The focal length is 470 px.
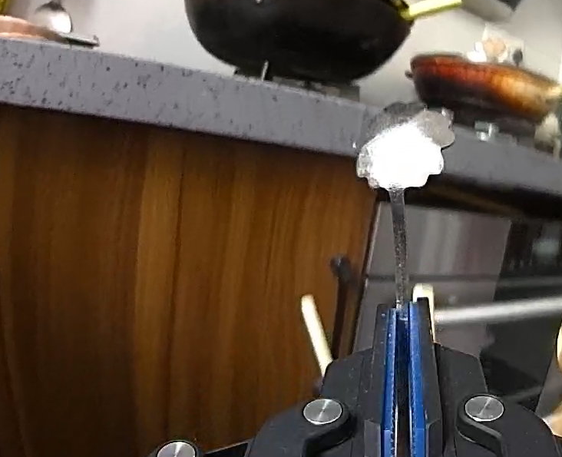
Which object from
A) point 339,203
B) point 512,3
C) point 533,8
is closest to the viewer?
point 339,203

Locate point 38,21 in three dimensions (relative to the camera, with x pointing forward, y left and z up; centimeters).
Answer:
(72.8, 46.8, 35.3)

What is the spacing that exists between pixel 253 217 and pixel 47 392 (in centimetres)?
24.0

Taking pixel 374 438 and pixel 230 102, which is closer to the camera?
pixel 374 438

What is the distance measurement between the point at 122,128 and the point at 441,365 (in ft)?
1.007

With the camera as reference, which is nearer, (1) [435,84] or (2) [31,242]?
(2) [31,242]

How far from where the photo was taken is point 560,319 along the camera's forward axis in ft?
2.054

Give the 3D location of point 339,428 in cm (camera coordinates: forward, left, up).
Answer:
(7.8, -0.9, -3.5)

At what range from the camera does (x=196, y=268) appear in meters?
0.387

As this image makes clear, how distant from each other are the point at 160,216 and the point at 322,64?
0.364m

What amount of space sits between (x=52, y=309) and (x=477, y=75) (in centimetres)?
74.6

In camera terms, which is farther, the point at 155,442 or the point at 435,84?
the point at 435,84

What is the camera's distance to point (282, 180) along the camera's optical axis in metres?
0.399

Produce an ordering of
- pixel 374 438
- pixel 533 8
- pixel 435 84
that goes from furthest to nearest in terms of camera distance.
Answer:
1. pixel 533 8
2. pixel 435 84
3. pixel 374 438

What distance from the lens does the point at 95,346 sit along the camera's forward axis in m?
0.367

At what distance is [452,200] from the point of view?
51.3 centimetres

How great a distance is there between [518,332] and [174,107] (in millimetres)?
533

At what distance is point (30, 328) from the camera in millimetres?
341

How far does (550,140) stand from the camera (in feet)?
3.380

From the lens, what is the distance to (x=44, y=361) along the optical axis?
0.351m

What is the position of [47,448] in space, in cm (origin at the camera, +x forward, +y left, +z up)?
(36.4, 22.6, -19.6)

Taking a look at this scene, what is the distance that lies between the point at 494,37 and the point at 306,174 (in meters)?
1.042

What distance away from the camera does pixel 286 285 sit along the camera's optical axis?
1.391 feet
